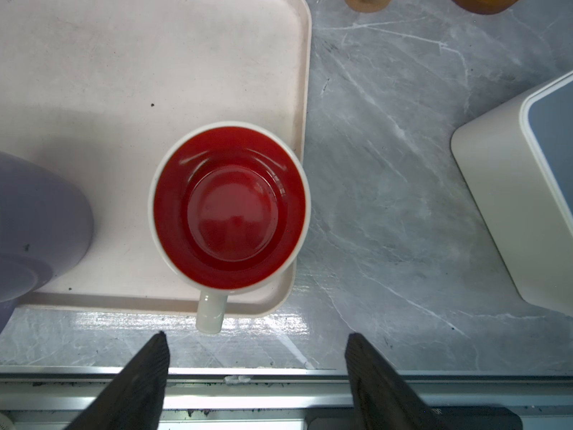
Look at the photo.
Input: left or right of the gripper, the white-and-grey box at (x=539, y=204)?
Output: That's right.
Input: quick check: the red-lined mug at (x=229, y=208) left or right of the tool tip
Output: Left, that's it.
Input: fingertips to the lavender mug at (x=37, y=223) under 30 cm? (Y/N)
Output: Y
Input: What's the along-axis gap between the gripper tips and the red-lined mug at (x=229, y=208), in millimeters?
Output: 84 mm forward.
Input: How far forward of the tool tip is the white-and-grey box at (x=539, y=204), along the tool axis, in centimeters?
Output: Around 10.2 cm to go.
